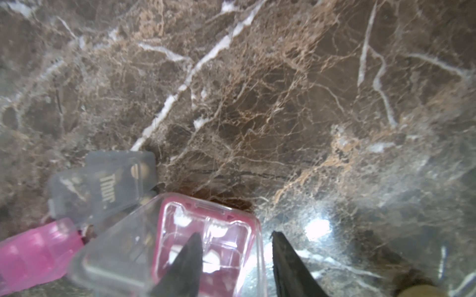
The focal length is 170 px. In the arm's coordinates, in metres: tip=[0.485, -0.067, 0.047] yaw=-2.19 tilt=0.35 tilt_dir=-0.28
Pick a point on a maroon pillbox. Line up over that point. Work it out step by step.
Maroon pillbox: at (219, 218)
Going straight down, the gripper lands at: (241, 225)
Error right in the image ~ -0.015 m
Error up in the image ~ 0.003 m
Image right, in the arm's axes = (cos(yaw), sin(yaw)) = (cos(-2.19), sin(-2.19)) = (-0.580, -0.814)
Image up, in the arm's axes = (-sin(yaw), cos(yaw)) = (0.814, -0.580)
Move = error right * image right + error up * image up = -0.015 * (-0.580, -0.814) + 0.003 * (0.814, -0.580) = (0.011, 0.010) m
Target = tip + move = (0.485, -0.067) + (0.011, 0.010) = (0.496, -0.057) m
Length of the move = sqrt(0.011**2 + 0.010**2) = 0.015 m
Lined up already (within 0.02 m)? 0.015 < 0.02, so yes
